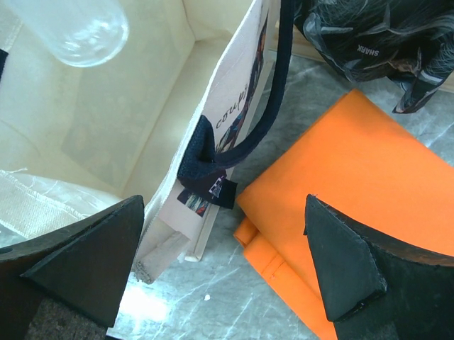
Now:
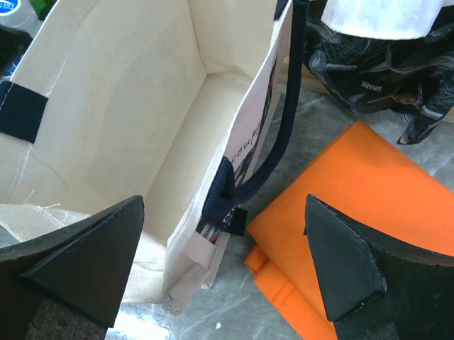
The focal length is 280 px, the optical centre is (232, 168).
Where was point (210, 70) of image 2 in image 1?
[199, 36]
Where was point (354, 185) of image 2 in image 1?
[347, 156]
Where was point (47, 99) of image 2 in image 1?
[7, 54]
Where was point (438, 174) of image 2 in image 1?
[433, 146]
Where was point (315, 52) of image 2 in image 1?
[309, 15]
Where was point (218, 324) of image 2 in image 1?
[207, 296]
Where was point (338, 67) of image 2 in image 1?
[334, 30]
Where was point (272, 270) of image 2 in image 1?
[261, 242]
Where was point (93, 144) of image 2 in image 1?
[68, 110]
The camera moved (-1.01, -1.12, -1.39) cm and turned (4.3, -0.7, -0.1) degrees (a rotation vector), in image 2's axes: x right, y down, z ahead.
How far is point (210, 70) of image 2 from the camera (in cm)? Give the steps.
Same point in image 1: (199, 36)
Lens distortion: small
Without the rotation = (199, 36) rotated by (-4.3, 0.7, 0.1) degrees = (204, 61)
Disparity in y = 61 - 70 = -9 px, too small to triangulate
Depth by eye ≈ 48.3 cm
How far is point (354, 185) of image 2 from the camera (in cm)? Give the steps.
Same point in image 1: (347, 156)
Lens distortion: small
Without the rotation = (347, 156) rotated by (-4.3, 0.7, 0.1) degrees = (351, 177)
Disparity in y = 177 - 185 = -8 px, too small to triangulate
Depth by eye ≈ 38.4 cm
